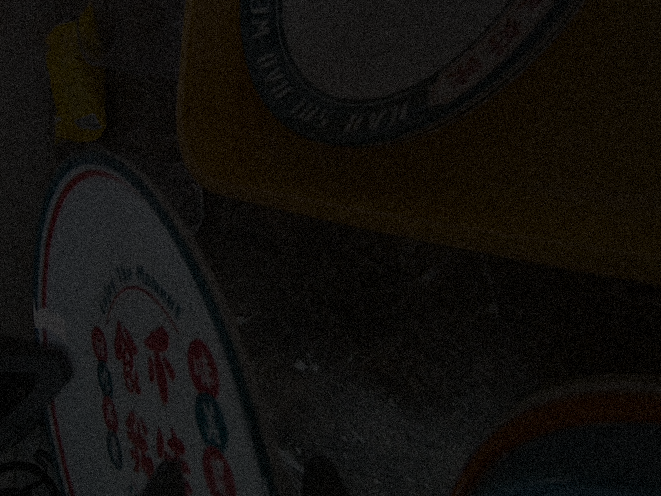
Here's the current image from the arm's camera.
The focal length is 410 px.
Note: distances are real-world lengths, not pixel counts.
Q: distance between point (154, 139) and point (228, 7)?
17.0 cm
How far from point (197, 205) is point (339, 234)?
14.1 cm
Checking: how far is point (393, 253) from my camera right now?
25.6 cm
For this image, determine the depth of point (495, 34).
19.0 cm
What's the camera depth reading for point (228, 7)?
26.3 cm
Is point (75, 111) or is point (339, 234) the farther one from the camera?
point (75, 111)
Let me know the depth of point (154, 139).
38.5 cm
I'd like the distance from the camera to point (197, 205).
34.2 cm
